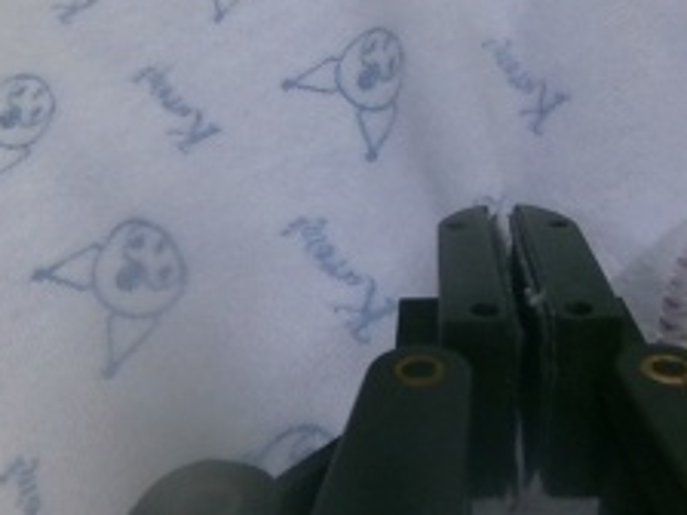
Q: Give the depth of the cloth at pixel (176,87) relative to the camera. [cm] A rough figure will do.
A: 17 centimeters.
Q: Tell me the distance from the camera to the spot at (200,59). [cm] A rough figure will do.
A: 17 centimeters.
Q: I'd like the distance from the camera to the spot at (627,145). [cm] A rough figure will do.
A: 12 centimeters.
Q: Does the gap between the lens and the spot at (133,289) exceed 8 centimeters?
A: Yes.
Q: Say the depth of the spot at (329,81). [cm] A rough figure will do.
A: 15 centimeters.
